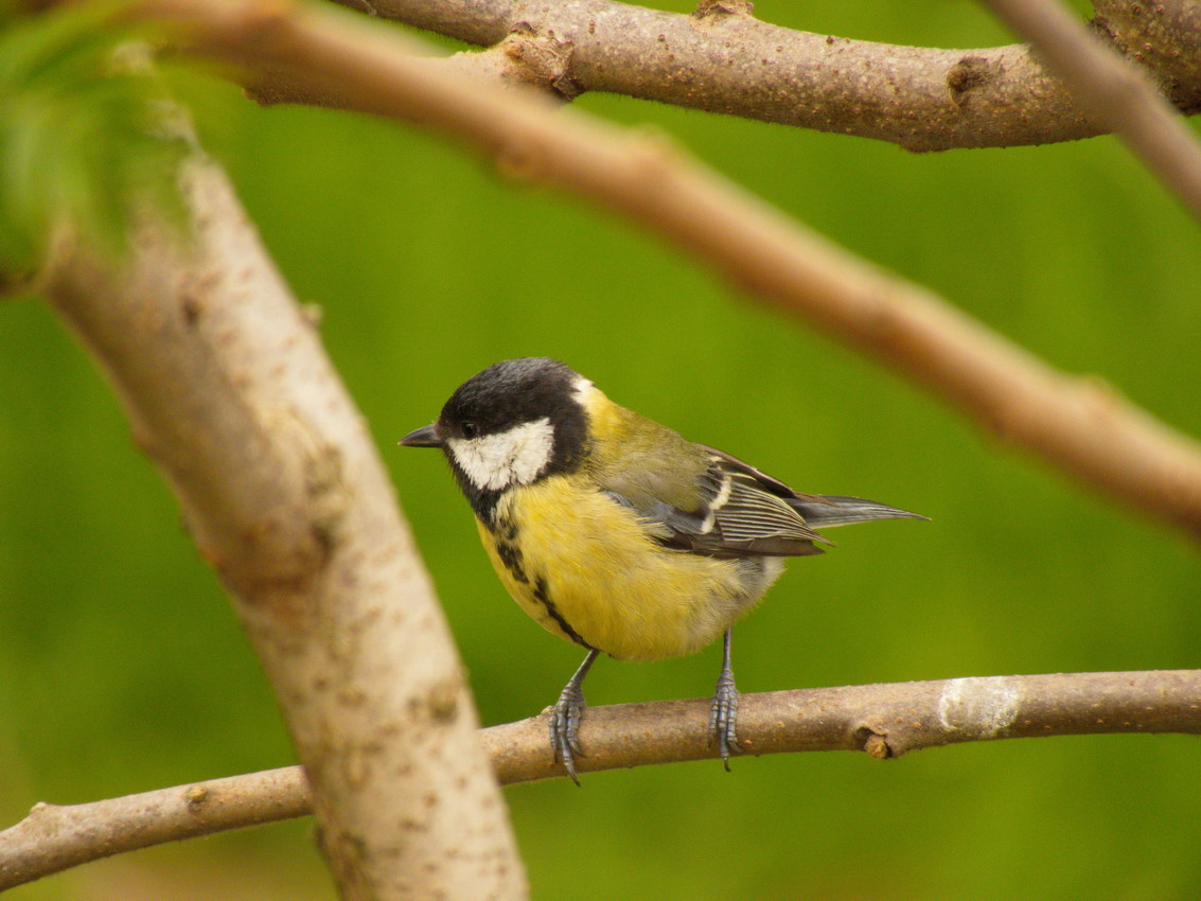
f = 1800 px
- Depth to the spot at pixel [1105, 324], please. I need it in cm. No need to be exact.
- Roughly 52 centimeters
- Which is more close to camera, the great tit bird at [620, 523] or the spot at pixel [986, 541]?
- The great tit bird at [620, 523]
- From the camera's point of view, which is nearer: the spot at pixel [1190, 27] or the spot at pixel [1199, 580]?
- The spot at pixel [1190, 27]
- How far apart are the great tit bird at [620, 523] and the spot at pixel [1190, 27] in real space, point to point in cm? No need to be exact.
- Roughly 16 centimeters
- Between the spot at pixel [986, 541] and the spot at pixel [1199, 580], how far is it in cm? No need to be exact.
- Roughly 6 centimeters
